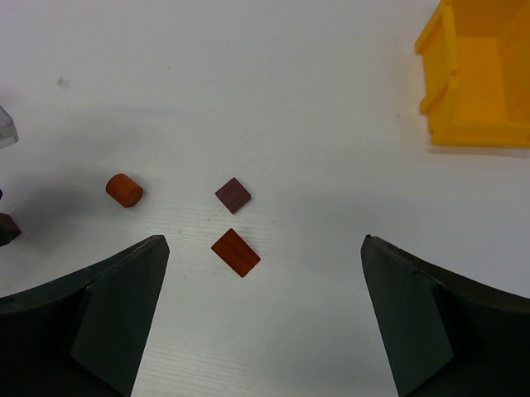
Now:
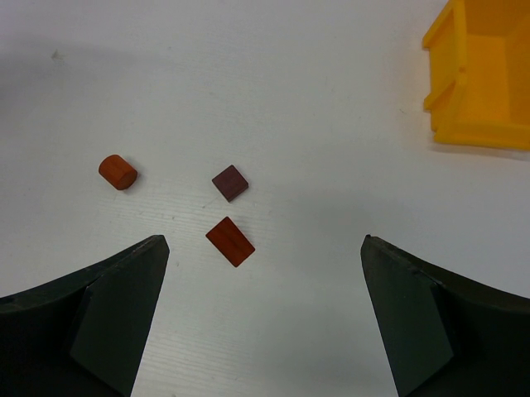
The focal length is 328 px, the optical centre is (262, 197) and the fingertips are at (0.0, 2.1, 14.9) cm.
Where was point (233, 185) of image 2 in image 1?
[236, 197]
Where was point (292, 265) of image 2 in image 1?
[298, 273]
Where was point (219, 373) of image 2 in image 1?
[231, 383]
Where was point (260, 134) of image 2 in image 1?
[260, 146]
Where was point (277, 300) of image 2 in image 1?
[285, 308]
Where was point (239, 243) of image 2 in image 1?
[244, 254]
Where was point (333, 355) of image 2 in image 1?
[341, 358]
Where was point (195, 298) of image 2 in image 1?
[204, 310]
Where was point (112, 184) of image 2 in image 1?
[119, 201]
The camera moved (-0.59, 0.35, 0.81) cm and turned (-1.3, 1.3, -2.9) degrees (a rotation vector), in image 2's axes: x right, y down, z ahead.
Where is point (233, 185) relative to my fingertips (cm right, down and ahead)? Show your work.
Same point in image 1: (236, 197)
Lens distortion: small
Without the rotation = (236, 197) rotated by (1.3, -1.3, 2.9) degrees = (229, 188)
Disparity in x = 229 − 233 = -4 px, too small to triangulate
Depth by eye ≈ 35.7 cm
Right of the camera = (x − centre x) × depth / focal length = (233 − 262) × 35.7 / 328 = -3.2 cm
Down from the camera = (y − centre y) × depth / focal length = (185 − 197) × 35.7 / 328 = -1.3 cm
Offset = (right, down, depth) − fingertips = (-3.2, -1.3, 35.7) − (0.0, 2.1, 14.9) = (-3.2, -3.4, 20.8) cm
Between the fingers? no
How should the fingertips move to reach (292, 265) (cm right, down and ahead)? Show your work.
Same point in image 1: (298, 273)
Lens distortion: small
Without the rotation = (298, 273) rotated by (1.3, -1.3, 2.9) degrees = (287, 267)
Disparity in x = 287 − 292 = -5 px, too small to triangulate
Depth by eye ≈ 35.2 cm
Right of the camera = (x − centre x) × depth / focal length = (292 − 262) × 35.2 / 328 = 3.2 cm
Down from the camera = (y − centre y) × depth / focal length = (265 − 197) × 35.2 / 328 = 7.3 cm
Offset = (right, down, depth) − fingertips = (3.2, 7.3, 35.2) − (0.0, 2.1, 14.9) = (3.2, 5.2, 20.3) cm
Between the fingers? no
